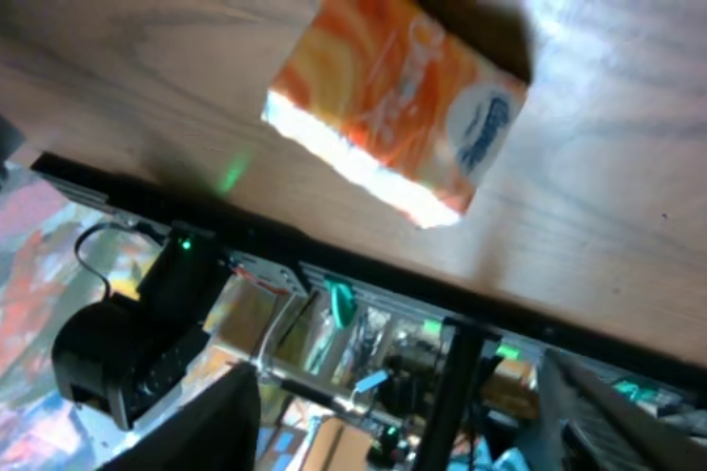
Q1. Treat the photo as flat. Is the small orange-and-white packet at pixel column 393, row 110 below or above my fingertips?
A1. above

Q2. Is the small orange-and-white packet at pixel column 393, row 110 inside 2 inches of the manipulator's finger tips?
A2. nope

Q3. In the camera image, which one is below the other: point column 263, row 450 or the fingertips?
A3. point column 263, row 450

